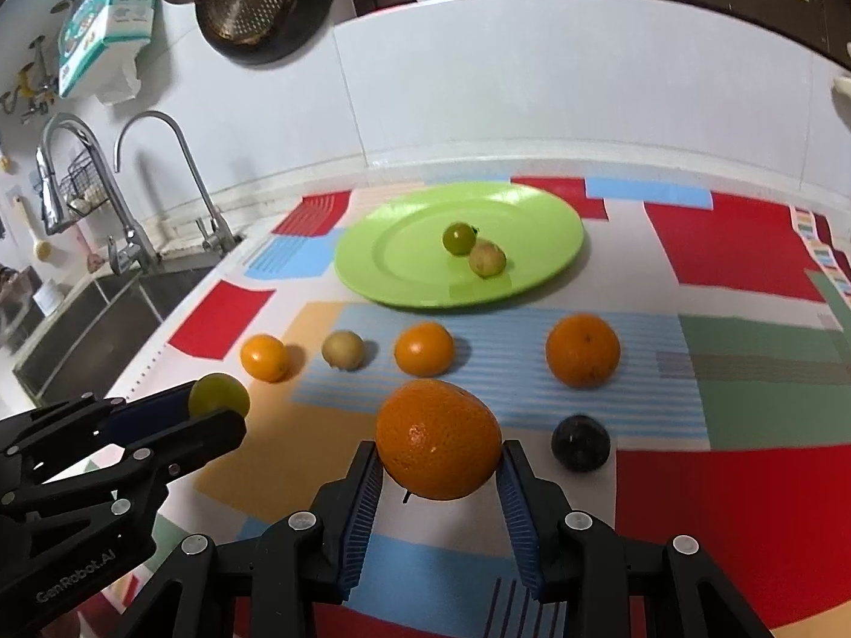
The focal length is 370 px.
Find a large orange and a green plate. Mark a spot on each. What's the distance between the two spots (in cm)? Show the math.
Large orange: at (438, 437), depth ≈ 9.7 cm
Green plate: at (391, 257), depth ≈ 32.2 cm
Gap across the image ≈ 11.3 cm
Depth gap = 32.2 - 9.7 = 22.5 cm
Distance = √(gap across the image² + depth gap²) = √(11.3² + 22.5²) = 25.2 cm
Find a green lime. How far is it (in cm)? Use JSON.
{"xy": [216, 391], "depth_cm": 13.2}
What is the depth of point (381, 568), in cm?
14.5
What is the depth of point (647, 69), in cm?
26.5
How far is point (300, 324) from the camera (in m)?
0.29
